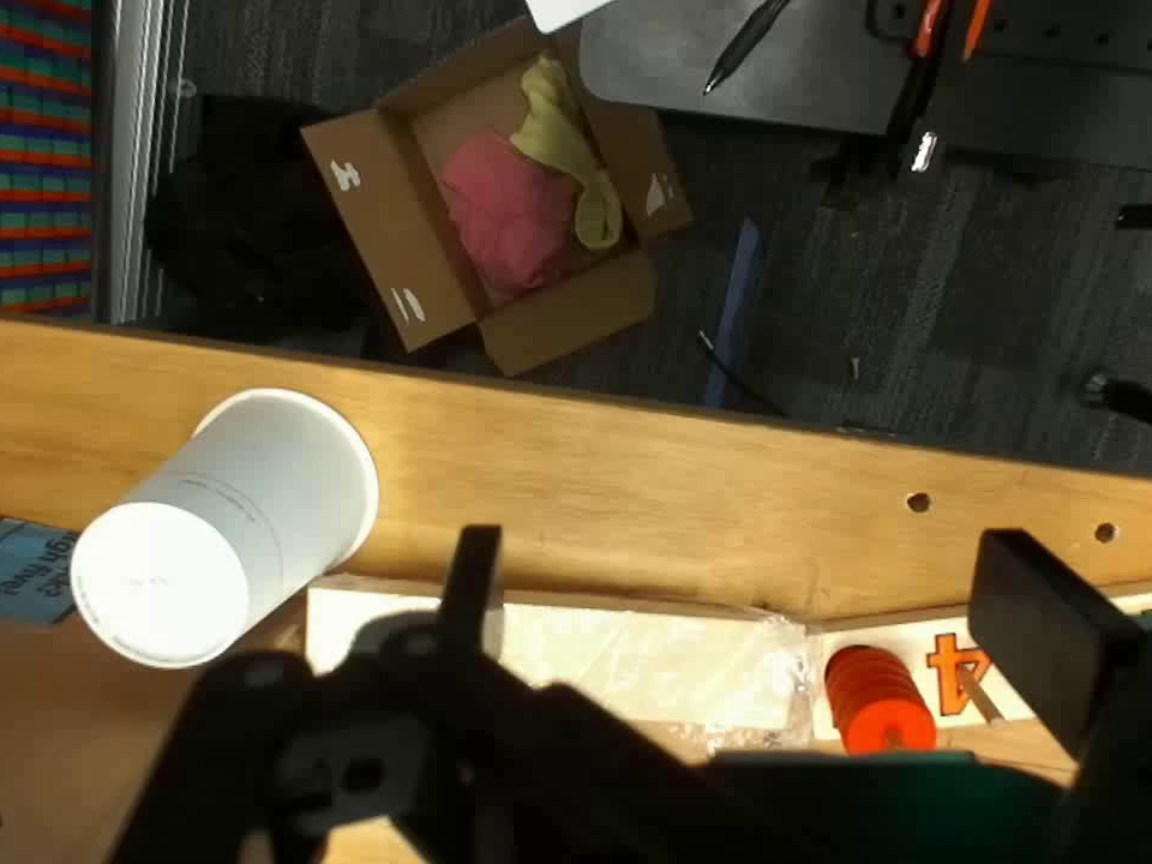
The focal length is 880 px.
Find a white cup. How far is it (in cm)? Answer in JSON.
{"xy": [249, 514], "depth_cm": 30.1}
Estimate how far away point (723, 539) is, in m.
0.39
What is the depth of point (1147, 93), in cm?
44.8
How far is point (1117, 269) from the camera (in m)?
1.22
